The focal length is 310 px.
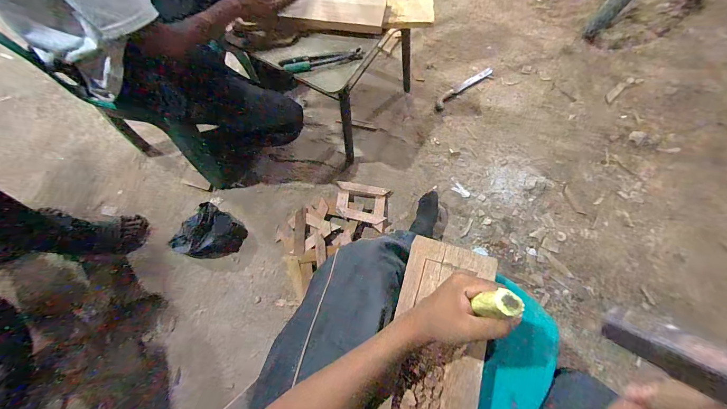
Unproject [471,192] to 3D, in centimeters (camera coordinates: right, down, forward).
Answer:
(40.2, -4.4, 117.3)

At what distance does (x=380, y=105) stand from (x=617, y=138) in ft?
3.16

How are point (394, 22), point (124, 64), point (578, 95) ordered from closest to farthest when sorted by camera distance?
1. point (124, 64)
2. point (394, 22)
3. point (578, 95)

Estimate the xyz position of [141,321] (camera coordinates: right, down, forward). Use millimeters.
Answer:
(-703, 370, 996)

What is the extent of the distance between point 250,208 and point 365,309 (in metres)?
0.79

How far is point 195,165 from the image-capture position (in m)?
1.13

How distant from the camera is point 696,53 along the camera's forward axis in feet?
4.62

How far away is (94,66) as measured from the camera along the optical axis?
71.6 cm

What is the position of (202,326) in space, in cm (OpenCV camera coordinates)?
(-52.1, 39.6, 101.9)

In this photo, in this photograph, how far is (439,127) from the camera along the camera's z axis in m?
1.26

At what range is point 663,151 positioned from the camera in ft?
3.94

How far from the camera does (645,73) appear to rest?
4.461 ft

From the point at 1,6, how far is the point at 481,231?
51.03 inches

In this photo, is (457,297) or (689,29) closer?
(457,297)

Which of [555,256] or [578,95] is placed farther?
[578,95]

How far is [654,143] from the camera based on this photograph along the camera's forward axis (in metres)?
1.22

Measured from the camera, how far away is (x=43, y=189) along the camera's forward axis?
111.5 centimetres

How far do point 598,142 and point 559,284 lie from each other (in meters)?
0.65

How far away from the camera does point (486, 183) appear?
118.9cm

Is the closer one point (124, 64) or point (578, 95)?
point (124, 64)

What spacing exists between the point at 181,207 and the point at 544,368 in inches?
49.00

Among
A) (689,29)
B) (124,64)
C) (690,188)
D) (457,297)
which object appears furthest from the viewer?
(689,29)

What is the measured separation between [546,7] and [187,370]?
6.906 feet
